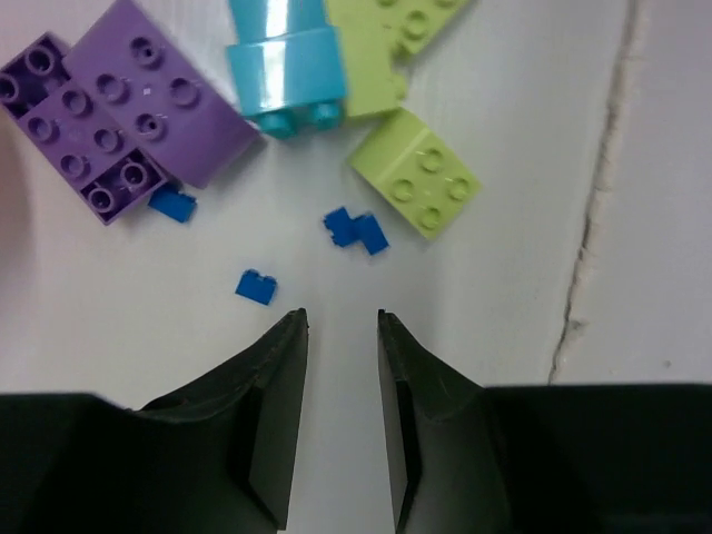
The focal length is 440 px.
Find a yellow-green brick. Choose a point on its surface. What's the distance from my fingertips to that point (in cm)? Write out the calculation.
Where the fingertips would meet: pixel (340, 321), depth ≈ 14.9 cm
Yellow-green brick: pixel (404, 160), depth ≈ 17.2 cm
Ahead = object depth − fingertip depth = 17.2 − 14.9 = 2.3 cm
Right of the fingertips ≈ 2.4 cm
Down from the fingertips ≈ -6.1 cm
Straight-line distance = √(ahead² + right² + down²) = √(2.3² + 2.4² + (-6.1)²) = 6.9 cm
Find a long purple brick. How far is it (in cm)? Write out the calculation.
Location: (125, 61)
Edge pixels: (124, 130), (191, 66)
Span in pixels = √((191 − 124)² + (130 − 66)²) = 93 px
Real span ≈ 3.1 cm
Depth = focal length × real span / span in pixels = 440 × 3.1 / 93 = 14.7 cm
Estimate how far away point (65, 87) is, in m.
0.15
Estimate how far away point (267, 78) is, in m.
0.12
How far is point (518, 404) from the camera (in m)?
0.04
